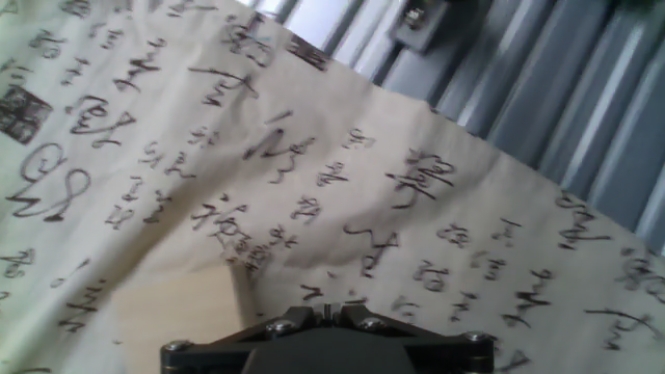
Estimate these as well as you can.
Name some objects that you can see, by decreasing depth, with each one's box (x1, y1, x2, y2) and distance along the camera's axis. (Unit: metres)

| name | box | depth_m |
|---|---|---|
| beige cloth with writing | [0, 0, 665, 374] | 0.299 |
| light wooden block | [112, 266, 256, 374] | 0.238 |

